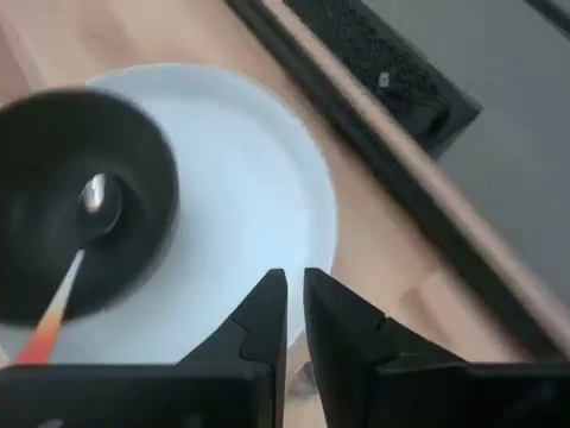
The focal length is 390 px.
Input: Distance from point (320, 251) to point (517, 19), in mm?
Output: 1583 mm.
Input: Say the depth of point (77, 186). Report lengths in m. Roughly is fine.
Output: 0.26 m.
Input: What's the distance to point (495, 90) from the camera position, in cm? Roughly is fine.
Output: 132 cm.
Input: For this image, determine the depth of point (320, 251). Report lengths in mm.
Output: 286 mm.
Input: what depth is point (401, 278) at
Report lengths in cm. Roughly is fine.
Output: 29 cm.
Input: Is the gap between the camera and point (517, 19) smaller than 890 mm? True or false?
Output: False.
